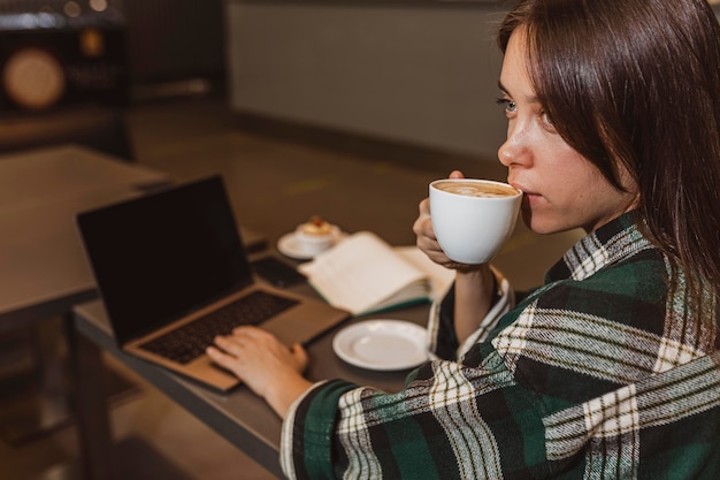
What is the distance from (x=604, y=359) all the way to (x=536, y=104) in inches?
10.0

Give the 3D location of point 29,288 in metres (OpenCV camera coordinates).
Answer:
(-0.58, 0.08, 1.33)

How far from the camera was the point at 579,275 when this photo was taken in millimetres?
786

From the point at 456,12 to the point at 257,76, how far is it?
1.88 meters

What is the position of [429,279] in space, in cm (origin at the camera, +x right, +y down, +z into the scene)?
(12, 7, 133)

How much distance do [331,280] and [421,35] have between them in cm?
334

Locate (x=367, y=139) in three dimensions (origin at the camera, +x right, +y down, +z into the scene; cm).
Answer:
(5, -65, 498)

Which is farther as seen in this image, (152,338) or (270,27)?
(270,27)

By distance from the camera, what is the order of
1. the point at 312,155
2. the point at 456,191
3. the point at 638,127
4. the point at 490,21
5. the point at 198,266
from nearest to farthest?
the point at 638,127
the point at 456,191
the point at 490,21
the point at 198,266
the point at 312,155

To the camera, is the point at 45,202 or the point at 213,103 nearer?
the point at 45,202

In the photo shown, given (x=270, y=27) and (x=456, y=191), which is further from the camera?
(x=270, y=27)

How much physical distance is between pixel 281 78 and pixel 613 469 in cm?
497

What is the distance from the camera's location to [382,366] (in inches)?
42.8

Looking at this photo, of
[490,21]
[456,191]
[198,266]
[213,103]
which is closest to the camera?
[456,191]

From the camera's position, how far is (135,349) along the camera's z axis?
114 centimetres

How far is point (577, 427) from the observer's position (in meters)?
0.69

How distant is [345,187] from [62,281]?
304 cm

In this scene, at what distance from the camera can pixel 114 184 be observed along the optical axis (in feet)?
6.35

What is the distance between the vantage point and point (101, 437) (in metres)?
1.66

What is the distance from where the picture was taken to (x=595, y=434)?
2.30 feet

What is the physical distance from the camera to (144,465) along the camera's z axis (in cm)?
200

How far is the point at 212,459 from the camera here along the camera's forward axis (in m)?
2.00

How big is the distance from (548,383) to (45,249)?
1148 millimetres
